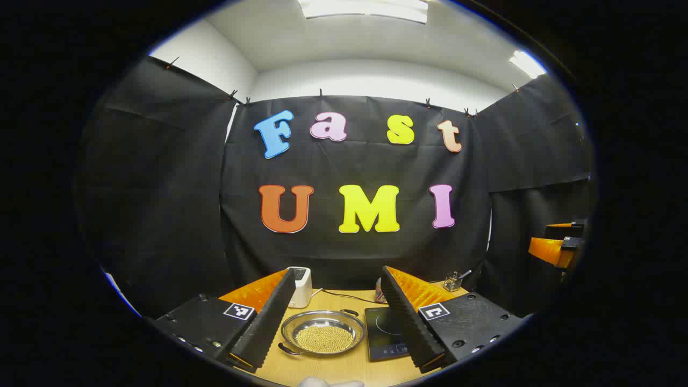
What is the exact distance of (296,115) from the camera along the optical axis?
3.081ft

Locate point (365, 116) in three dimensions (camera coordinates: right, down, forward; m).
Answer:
(0.136, -0.564, 0.955)

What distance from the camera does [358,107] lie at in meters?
0.957

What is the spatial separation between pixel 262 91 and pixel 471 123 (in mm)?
1784

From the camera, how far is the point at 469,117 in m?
0.934

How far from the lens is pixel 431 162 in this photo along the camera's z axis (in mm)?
918

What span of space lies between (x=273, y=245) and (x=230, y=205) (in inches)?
15.41

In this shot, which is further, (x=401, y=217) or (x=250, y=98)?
(x=250, y=98)

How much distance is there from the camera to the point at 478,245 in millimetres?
786

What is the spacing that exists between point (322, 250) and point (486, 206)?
3.666ft

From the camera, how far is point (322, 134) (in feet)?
3.096

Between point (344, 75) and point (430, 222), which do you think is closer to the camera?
point (430, 222)

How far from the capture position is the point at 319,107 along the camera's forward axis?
0.944m

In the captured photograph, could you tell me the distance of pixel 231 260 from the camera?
0.846m

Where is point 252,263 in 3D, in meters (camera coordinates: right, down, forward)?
(-0.537, 0.452, 0.851)

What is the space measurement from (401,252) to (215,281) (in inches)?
44.90

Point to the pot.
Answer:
(323, 331)
